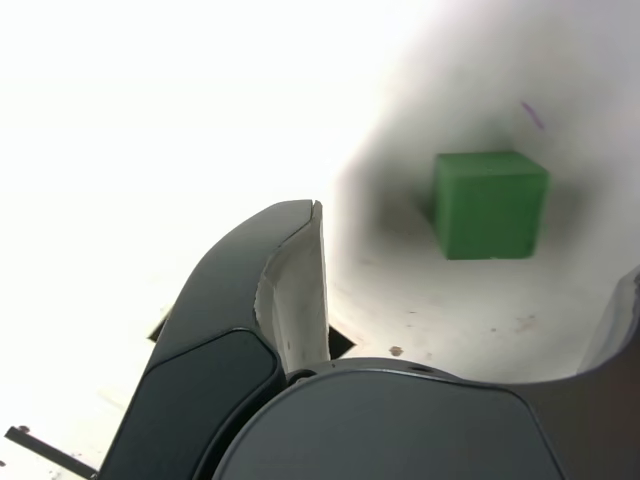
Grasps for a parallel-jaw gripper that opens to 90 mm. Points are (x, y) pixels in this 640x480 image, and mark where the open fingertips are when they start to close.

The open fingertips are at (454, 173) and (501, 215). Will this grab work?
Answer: No

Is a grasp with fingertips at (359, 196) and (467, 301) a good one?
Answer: No

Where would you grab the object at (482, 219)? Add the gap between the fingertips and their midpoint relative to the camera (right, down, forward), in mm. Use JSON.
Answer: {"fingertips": [[402, 214], [555, 176]], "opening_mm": 75, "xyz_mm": [81, -22, 196]}

